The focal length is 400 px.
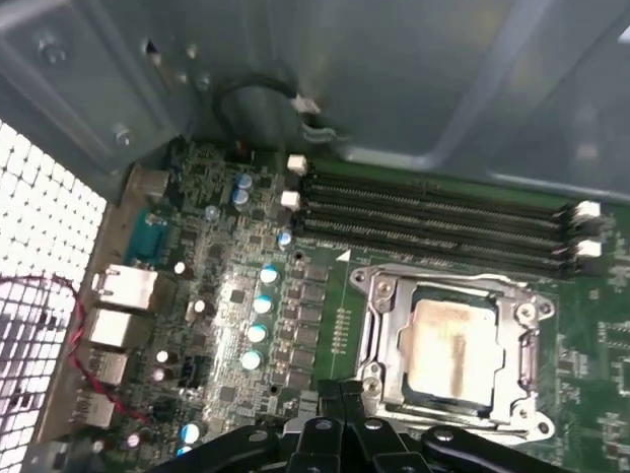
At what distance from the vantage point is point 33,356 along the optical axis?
5.67 inches

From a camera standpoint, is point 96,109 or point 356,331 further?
point 356,331

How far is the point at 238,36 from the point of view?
0.499 feet

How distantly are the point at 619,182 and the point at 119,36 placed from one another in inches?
8.97

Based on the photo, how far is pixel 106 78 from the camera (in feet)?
0.42

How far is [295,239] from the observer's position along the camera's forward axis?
21.0 centimetres

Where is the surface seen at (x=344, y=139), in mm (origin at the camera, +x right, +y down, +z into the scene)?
(15, -51, 213)

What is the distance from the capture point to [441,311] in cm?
19.2

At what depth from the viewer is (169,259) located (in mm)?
207

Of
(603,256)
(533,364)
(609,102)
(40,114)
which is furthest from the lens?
(603,256)

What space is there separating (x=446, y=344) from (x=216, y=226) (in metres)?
0.13

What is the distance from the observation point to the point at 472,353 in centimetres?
18.6

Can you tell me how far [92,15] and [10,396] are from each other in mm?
126

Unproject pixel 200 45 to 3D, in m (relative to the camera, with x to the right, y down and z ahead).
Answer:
(-0.045, -0.075, 0.158)

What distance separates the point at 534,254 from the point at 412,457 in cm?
15.2

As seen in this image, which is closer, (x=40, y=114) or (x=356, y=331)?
(x=40, y=114)

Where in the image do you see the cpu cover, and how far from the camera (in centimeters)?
(381, 334), 19.2 centimeters

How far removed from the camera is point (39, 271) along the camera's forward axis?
141 millimetres
